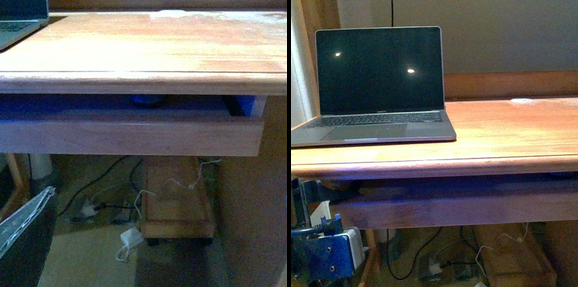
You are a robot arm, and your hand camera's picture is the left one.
### Is the slightly open drawer at x=90, y=137 left or right of the gripper, and by how much?
For the slightly open drawer at x=90, y=137: 0.080m left.

### How far in front of the tool tip does the slightly open drawer at x=90, y=137 sit along the gripper's pointing direction, ignoring sideways offset?
0.229m ahead.

